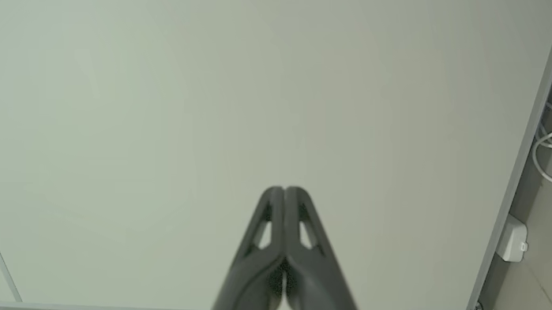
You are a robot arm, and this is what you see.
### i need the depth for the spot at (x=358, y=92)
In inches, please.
28.2 in

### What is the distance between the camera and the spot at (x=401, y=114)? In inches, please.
28.8 in

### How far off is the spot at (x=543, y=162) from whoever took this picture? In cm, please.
79.1 cm

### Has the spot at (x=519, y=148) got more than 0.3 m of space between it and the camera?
yes

